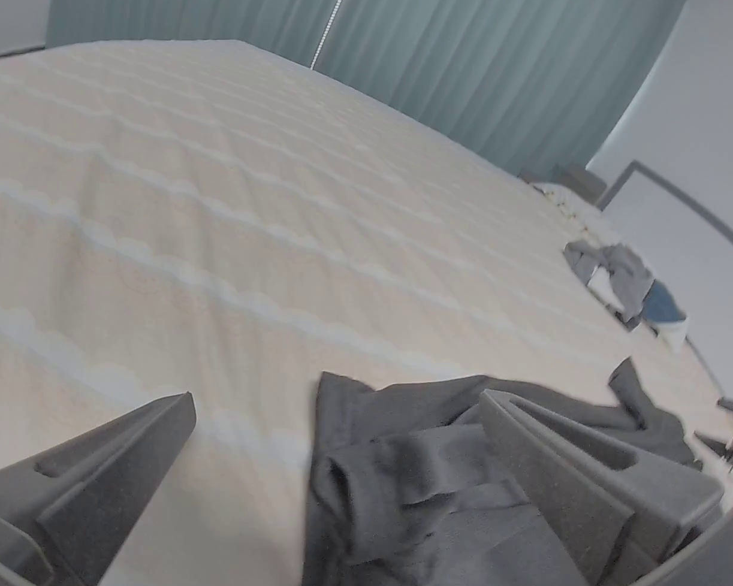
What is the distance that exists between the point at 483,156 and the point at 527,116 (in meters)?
0.33

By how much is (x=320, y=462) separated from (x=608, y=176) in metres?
2.11

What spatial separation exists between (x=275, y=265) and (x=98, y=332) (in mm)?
119

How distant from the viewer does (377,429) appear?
16.1cm

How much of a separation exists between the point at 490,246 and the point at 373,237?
23.3 centimetres

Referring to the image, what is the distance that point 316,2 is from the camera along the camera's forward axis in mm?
996

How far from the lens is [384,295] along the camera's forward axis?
24.8 centimetres

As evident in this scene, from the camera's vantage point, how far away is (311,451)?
0.14 metres

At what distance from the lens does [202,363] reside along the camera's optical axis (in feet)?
0.46

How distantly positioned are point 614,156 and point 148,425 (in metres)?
2.23

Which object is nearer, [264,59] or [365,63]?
[264,59]

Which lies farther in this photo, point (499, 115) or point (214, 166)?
point (499, 115)

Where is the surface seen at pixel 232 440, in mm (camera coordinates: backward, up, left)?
(-124, -66, 57)

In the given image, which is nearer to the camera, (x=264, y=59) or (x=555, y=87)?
(x=264, y=59)

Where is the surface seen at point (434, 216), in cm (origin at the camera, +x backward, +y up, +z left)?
(-41.7, 10.3, -9.5)

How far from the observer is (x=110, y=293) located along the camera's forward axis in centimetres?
13.0

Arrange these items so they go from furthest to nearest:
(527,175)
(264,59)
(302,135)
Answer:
(527,175)
(264,59)
(302,135)

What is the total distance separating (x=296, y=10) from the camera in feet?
3.33

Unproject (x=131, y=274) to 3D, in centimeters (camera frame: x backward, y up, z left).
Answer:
(-14.3, 0.7, 12.9)

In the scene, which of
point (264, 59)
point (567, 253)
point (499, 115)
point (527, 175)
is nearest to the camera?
point (567, 253)

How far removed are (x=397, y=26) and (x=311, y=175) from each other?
1.33 metres

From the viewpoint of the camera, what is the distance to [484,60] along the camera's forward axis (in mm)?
1218

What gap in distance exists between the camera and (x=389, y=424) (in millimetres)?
167
